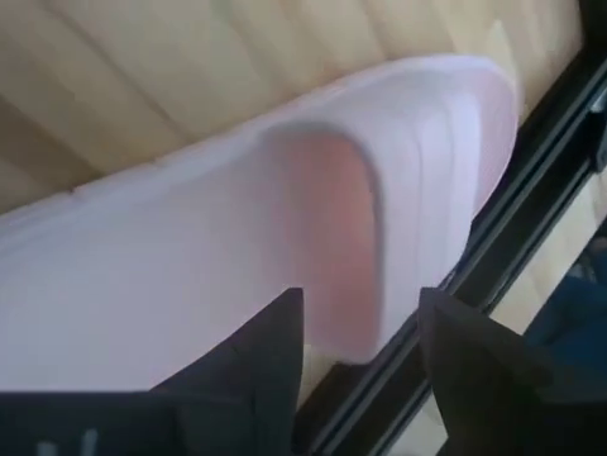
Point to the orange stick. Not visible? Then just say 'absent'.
absent
Point to a pale pink slide, then give the depth in cm. Not visible? Then just say 'absent'.
(244, 241), 16.9cm
